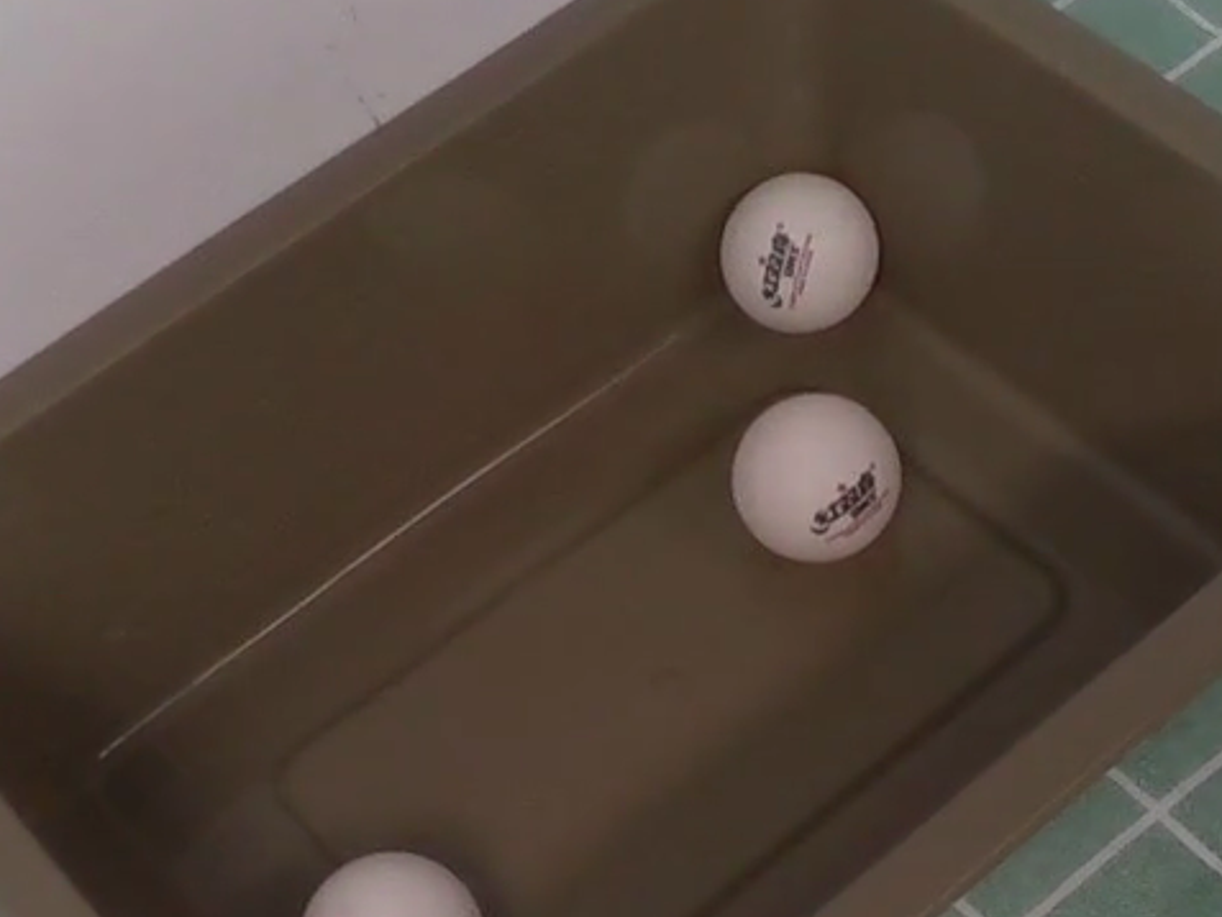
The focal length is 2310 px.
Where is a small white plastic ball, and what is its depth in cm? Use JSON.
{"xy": [800, 229], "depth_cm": 57.8}
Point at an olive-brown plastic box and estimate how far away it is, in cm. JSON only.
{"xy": [301, 592], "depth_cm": 57.4}
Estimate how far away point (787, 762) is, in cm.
54.0
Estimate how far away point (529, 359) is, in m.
0.581
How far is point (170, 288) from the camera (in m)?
0.503
